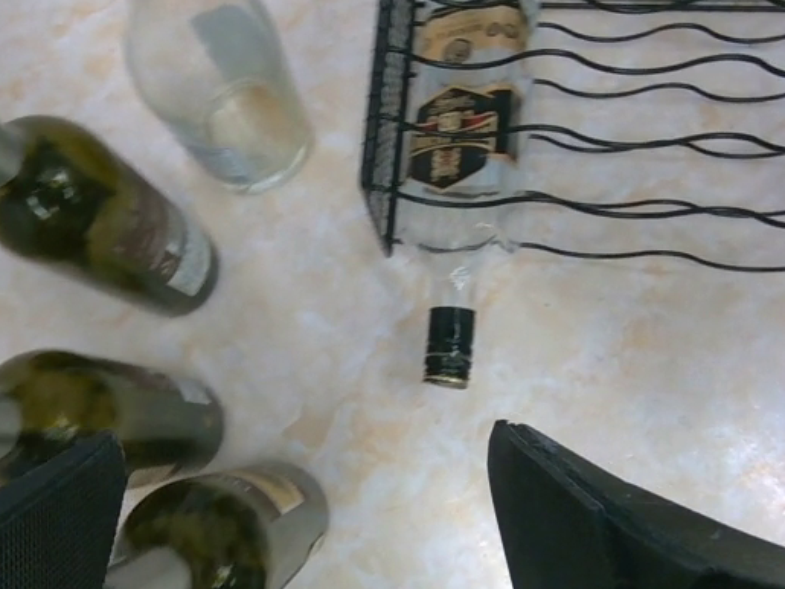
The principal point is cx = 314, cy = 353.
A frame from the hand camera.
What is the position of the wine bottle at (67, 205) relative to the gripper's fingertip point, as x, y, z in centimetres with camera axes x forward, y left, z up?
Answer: (16.2, 11.7, 9.0)
